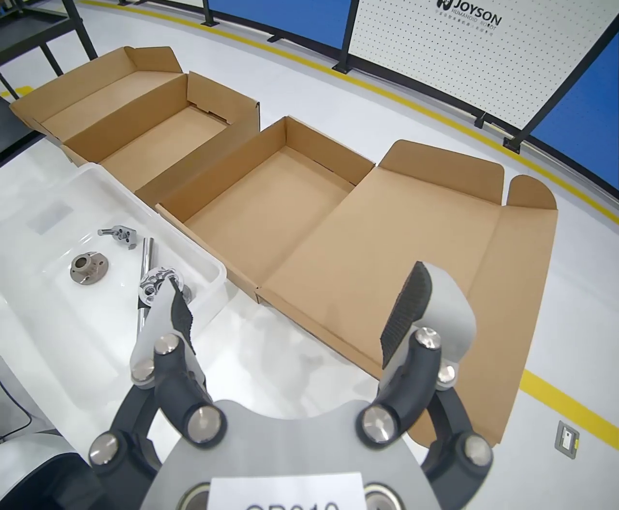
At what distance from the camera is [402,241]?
1.037 feet

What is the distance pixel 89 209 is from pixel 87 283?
0.129 meters

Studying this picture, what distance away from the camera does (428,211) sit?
0.345m

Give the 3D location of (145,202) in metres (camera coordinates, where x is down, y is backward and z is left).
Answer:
(-0.081, -0.368, 0.258)

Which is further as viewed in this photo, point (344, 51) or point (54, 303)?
point (344, 51)

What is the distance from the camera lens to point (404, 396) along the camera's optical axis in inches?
2.52

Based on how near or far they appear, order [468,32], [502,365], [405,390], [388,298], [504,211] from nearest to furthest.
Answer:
[405,390] < [502,365] < [388,298] < [504,211] < [468,32]

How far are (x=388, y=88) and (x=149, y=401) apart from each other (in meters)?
1.951

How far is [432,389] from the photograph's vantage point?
0.219 ft

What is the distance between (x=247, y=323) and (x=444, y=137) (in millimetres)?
1469

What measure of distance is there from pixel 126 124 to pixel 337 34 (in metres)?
1.715

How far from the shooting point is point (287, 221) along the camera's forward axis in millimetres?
417

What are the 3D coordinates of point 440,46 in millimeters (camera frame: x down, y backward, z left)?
(-1256, -1299, -830)

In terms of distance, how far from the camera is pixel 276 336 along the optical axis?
12.93 inches

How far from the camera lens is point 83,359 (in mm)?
291

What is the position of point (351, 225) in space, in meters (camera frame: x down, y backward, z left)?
(-0.037, -0.337, -0.068)

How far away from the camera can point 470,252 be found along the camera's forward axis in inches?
11.60

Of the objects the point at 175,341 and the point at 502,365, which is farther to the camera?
the point at 502,365

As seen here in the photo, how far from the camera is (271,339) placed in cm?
32.6

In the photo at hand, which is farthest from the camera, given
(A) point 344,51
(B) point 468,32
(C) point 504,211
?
(A) point 344,51

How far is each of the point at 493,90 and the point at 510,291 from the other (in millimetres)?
1758

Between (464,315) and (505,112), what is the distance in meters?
1.969

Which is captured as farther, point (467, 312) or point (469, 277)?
point (469, 277)
